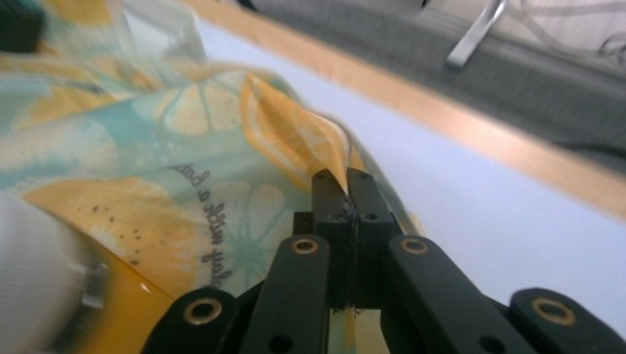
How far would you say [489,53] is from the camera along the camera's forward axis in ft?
4.31

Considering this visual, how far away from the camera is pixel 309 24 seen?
1.40m

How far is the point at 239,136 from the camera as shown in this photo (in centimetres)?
20.4

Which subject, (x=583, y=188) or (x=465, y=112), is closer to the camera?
(x=583, y=188)

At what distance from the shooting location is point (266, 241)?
18.1cm

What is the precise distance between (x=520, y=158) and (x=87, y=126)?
33.4cm

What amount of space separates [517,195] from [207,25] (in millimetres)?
336

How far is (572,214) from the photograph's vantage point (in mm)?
233

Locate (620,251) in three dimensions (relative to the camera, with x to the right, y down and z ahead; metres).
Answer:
(0.212, 0.052, 0.219)

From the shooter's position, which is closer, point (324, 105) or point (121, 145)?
point (121, 145)

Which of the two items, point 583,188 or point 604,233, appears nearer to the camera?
point 604,233

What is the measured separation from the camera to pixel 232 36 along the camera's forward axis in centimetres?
33.4

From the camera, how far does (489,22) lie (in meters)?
1.36

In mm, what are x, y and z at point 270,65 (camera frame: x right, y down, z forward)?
(-40, -108, 311)

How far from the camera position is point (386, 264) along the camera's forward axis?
72mm

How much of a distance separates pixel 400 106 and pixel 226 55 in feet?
0.59

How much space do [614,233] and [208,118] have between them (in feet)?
0.96

